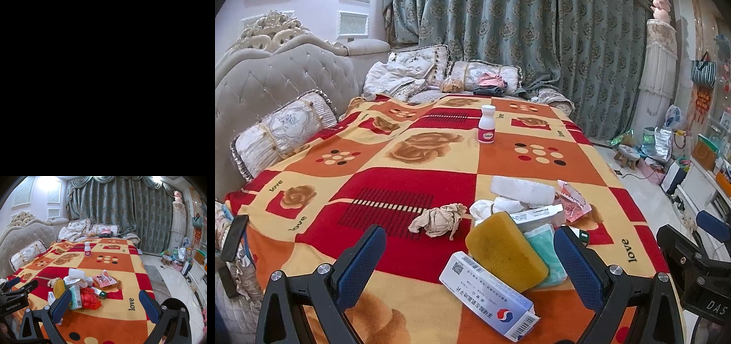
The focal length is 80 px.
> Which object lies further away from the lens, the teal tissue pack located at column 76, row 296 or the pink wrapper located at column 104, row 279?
pink wrapper
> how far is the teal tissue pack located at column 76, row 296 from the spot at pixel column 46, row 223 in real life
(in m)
1.723
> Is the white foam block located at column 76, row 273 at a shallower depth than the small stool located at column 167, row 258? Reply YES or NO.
YES
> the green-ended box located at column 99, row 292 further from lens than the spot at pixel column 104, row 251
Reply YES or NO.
NO
